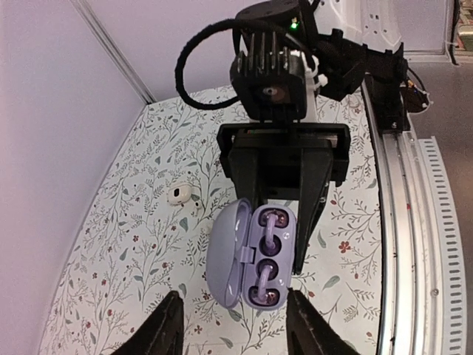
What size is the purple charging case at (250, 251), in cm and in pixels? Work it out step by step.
Physical size ≈ 5.3 cm
Opposite edges: (244, 300), (256, 209)
Size in the image = sqrt((256 - 244)^2 + (300 - 209)^2) = 92 px
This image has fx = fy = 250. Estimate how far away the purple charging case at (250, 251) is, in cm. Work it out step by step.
Depth = focal length * physical size / size in the image = 250 * 5.3 / 92 = 14.4 cm
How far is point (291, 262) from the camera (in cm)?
13.4
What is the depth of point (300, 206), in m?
0.150
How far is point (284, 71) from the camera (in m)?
0.103
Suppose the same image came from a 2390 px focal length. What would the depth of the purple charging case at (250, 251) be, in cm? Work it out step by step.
Depth = focal length * physical size / size in the image = 2390 * 5.3 / 92 = 137.7 cm
